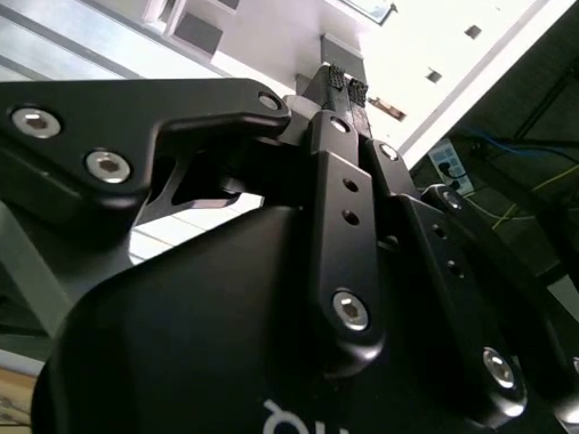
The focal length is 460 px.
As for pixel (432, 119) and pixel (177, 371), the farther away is pixel (432, 119).
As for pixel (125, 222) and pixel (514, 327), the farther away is pixel (514, 327).
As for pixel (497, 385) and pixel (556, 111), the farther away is pixel (556, 111).
